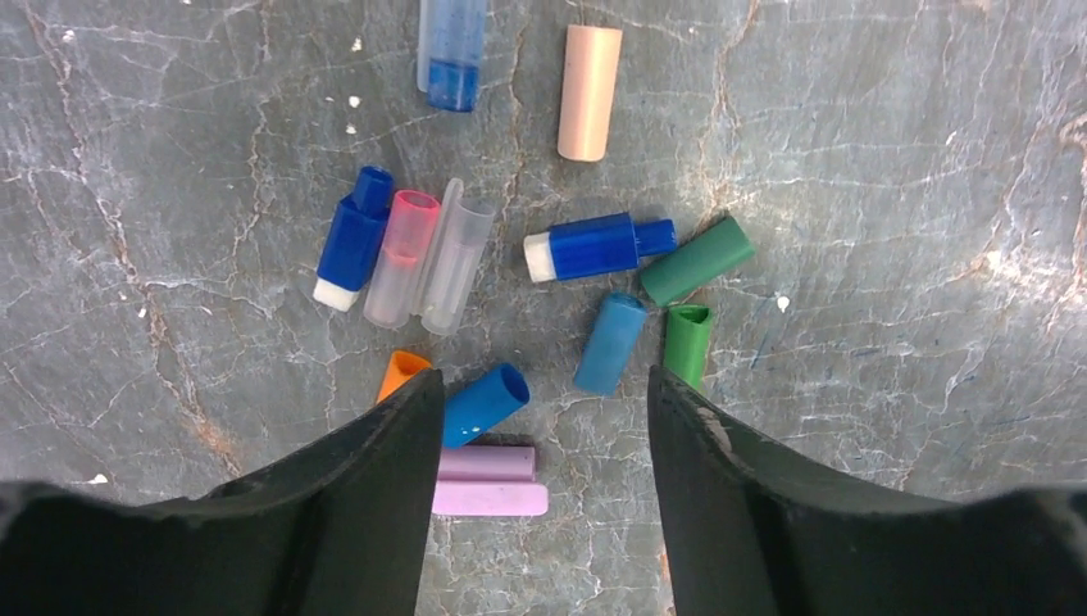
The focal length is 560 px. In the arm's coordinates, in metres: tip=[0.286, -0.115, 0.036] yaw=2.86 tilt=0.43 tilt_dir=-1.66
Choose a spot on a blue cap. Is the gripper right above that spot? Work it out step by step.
Blue cap: at (621, 317)
Where the gripper would land: (552, 333)
Offset right in the image ≈ 0.021 m
Offset up in the image ≈ 0.011 m
Image right, in the arm's axes = (cos(yaw), sin(yaw)) = (cos(2.86), sin(2.86)) = (-0.961, 0.278)
Image up, in the arm's axes = (-sin(yaw), cos(yaw)) = (-0.278, -0.961)
Move = offset right * image right + offset up * image up = 0.021 * (-0.961, 0.278) + 0.011 * (-0.278, -0.961) = (-0.023, -0.005) m
New position = tip + move = (0.286, -0.115) + (-0.023, -0.005) = (0.263, -0.120) m
Length of the move = sqrt((-0.023)^2 + (-0.005)^2) = 0.024 m
Lined up (within 0.02 m)? 0.024 >= 0.02, so no
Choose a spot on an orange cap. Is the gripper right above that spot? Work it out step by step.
Orange cap: at (590, 71)
Where the gripper would land: (552, 333)
Offset right in the image ≈ 0.010 m
Offset up in the image ≈ 0.076 m
Image right, in the arm's axes = (cos(yaw), sin(yaw)) = (cos(2.86), sin(2.86)) = (-0.961, 0.278)
Image up, in the arm's axes = (-sin(yaw), cos(yaw)) = (-0.278, -0.961)
Move = offset right * image right + offset up * image up = 0.010 * (-0.961, 0.278) + 0.076 * (-0.278, -0.961) = (-0.031, -0.070) m
New position = tip + move = (0.286, -0.115) + (-0.031, -0.070) = (0.255, -0.185) m
Length of the move = sqrt((-0.031)^2 + (-0.070)^2) = 0.077 m
Lined up (within 0.02 m)? 0.077 >= 0.02, so no
